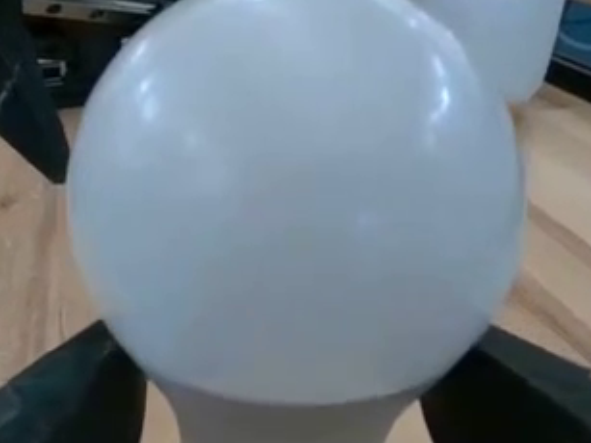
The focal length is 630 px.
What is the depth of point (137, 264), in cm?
6.9
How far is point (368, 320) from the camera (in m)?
0.065
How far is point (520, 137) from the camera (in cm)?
43.2
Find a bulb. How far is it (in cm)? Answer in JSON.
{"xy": [297, 178], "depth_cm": 6.3}
